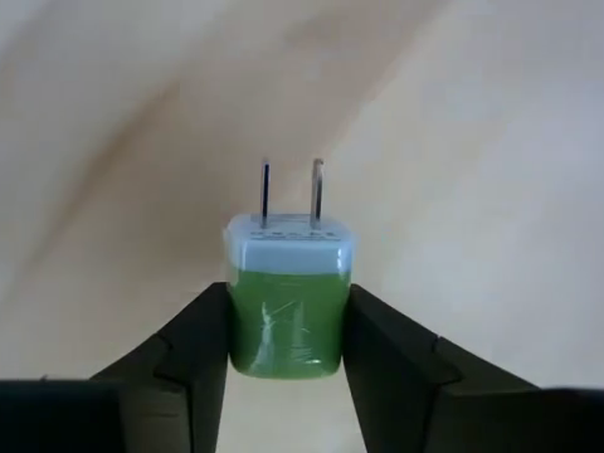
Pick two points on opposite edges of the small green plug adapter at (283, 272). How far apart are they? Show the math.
Actual size ≈ 2.8 cm
Opposite edges: (231, 267), (350, 279)
Size in pixels = √((350 − 231)² + (279 − 267)²) = 120 px
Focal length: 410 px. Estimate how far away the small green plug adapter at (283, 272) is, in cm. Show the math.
Depth = focal length × actual size ÷ size in pixels = 410 × 2.8 ÷ 120 = 9.6 cm
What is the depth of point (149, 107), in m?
0.112
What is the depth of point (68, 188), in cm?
11.3
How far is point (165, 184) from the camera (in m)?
0.119
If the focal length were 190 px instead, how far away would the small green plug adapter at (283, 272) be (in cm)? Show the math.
Depth = focal length × actual size ÷ size in pixels = 190 × 2.8 ÷ 120 = 4.4 cm
